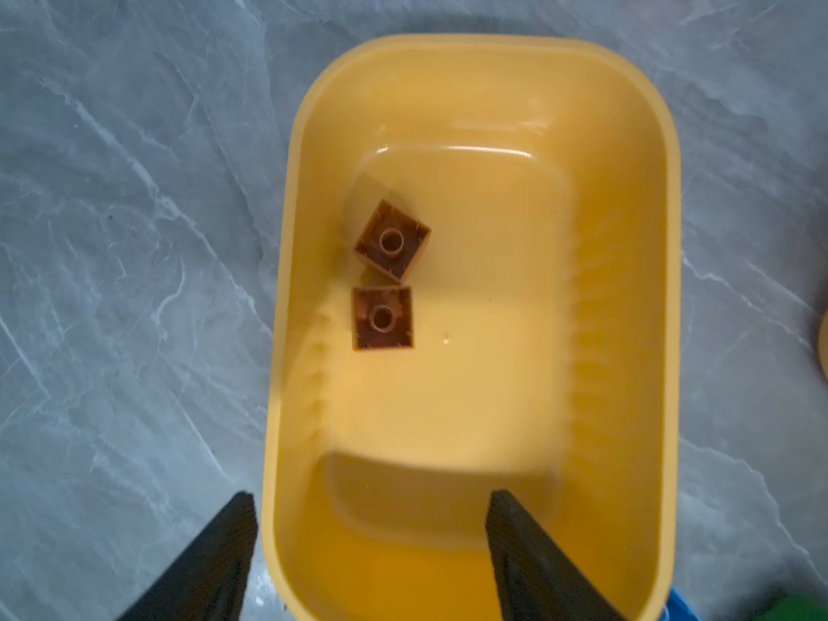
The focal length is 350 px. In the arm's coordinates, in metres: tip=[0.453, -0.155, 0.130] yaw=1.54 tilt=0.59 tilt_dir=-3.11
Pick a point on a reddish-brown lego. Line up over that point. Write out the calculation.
Reddish-brown lego: at (390, 244)
Spot straight below the gripper: (381, 431)
Gap right in the picture ≈ 0.006 m
Gap up in the picture ≈ 0.097 m
Picture right, in the arm's axes = (cos(yaw), sin(yaw)) = (cos(1.54), sin(1.54)) = (0.031, 1.000)
Picture up, in the arm's axes = (-sin(yaw), cos(yaw)) = (-1.000, 0.031)
Move = gap right × picture right + gap up × picture up = 0.006 × (0.031, 1.000) + 0.097 × (-1.000, 0.031) = (-0.097, 0.009) m
Target = tip + move = (0.453, -0.155) + (-0.097, 0.009) = (0.356, -0.146) m
Distance to move = √((-0.097)² + 0.009²) = 0.097 m
Lined up before moving (within 0.02 m)? 0.097 ≥ 0.02, so no
